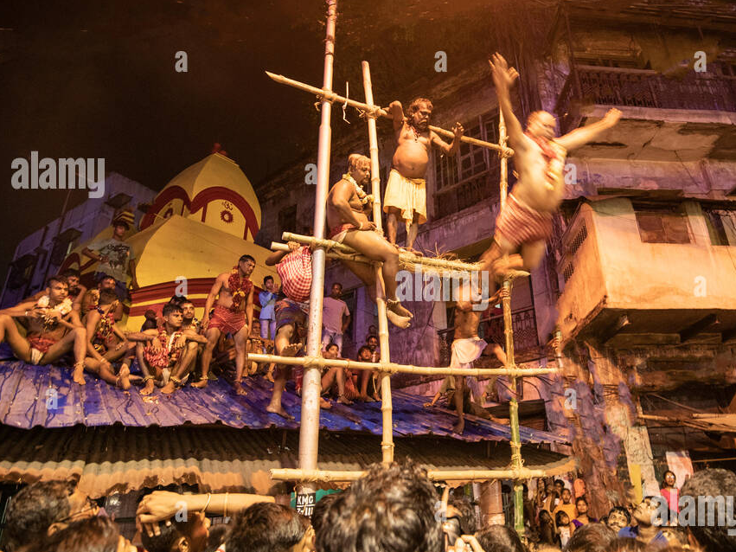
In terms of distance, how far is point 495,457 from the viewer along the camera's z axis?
26.6ft

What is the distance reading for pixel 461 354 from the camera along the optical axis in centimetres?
670

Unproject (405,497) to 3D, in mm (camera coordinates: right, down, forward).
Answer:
(131, 761, 1609)

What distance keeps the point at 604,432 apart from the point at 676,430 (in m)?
2.20

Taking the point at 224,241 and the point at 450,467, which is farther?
the point at 224,241

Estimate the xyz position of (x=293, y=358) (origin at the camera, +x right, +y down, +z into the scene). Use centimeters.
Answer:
(-65, 77, 460)

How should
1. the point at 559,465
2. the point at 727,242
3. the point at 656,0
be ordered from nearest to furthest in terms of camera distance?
the point at 559,465 < the point at 727,242 < the point at 656,0

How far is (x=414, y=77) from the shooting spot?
721 inches

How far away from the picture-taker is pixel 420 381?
580 inches

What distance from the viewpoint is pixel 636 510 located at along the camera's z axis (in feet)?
14.7

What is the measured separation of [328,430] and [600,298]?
7098 millimetres

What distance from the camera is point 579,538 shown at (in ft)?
10.2

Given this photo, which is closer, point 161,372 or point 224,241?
point 161,372

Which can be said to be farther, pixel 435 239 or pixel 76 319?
pixel 435 239

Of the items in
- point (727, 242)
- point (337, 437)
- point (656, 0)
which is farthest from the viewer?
point (656, 0)

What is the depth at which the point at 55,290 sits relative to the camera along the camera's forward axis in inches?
311

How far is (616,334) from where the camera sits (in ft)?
38.0

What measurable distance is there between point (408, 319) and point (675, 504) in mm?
8686

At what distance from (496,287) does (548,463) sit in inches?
152

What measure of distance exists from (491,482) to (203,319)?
786 centimetres

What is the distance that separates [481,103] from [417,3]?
11.5ft

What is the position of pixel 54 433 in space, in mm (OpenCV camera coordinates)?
(-3708, 1929, 6380)

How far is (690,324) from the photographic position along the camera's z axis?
11395mm
